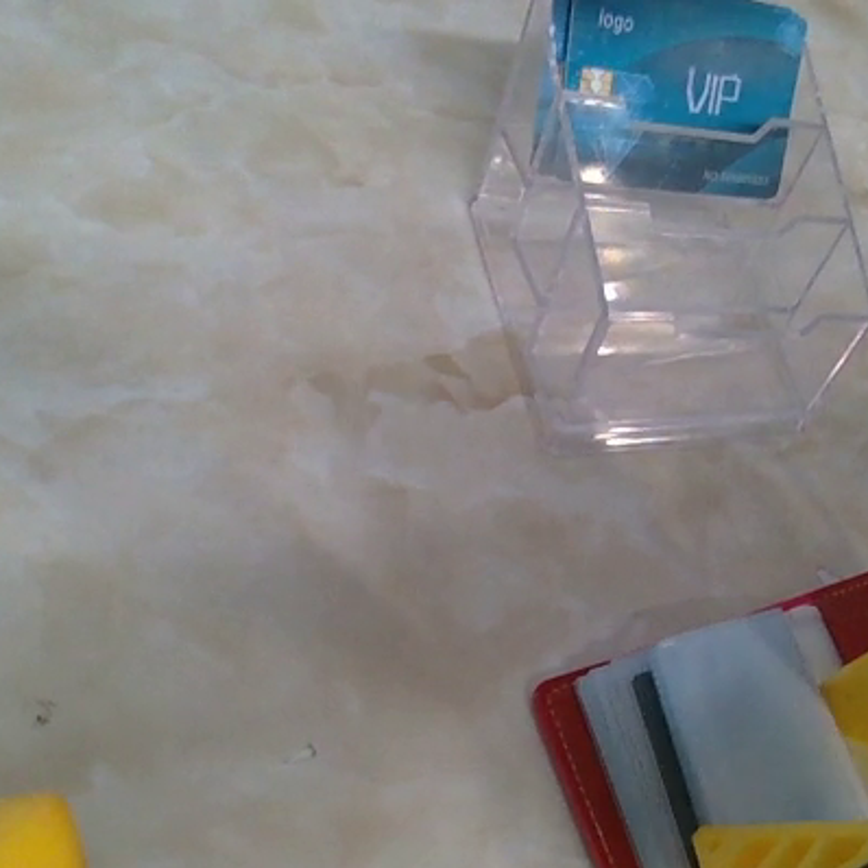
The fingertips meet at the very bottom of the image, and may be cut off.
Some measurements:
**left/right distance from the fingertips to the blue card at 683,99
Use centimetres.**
right: 6.3 centimetres

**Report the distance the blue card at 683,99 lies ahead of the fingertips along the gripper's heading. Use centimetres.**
22.7 centimetres

